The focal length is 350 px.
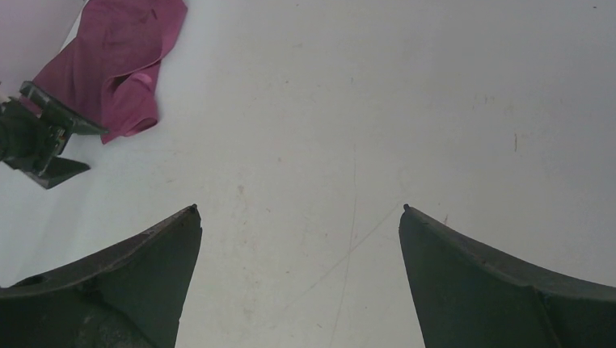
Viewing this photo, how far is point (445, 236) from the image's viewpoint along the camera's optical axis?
0.361 ft

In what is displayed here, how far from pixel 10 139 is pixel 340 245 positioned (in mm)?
437

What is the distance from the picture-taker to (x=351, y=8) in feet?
1.92

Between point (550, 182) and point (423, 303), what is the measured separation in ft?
1.29

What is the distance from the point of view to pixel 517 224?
0.41m

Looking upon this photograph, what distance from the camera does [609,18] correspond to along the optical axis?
48.0 centimetres

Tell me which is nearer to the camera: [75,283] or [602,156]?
[75,283]

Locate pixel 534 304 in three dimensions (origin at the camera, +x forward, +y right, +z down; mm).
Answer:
(64, 42, 24)

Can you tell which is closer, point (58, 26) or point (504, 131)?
point (504, 131)

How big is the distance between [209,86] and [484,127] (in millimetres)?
431

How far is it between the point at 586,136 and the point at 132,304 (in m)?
0.53

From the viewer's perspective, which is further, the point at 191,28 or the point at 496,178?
the point at 191,28

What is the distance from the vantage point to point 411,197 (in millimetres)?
452

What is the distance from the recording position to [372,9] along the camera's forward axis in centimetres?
57.5

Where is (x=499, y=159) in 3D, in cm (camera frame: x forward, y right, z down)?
(44.4, 24.4, -1.9)

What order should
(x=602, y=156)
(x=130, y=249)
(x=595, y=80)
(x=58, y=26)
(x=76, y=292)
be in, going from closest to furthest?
(x=76, y=292), (x=130, y=249), (x=602, y=156), (x=595, y=80), (x=58, y=26)

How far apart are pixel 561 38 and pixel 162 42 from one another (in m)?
0.63

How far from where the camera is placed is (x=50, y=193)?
0.59 m

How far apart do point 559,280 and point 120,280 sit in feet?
0.34

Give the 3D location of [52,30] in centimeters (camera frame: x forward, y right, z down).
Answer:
(76.7, -57.5, -32.4)

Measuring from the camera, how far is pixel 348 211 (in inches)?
18.24

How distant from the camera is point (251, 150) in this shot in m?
0.53

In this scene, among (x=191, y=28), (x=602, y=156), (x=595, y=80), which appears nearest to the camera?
(x=602, y=156)
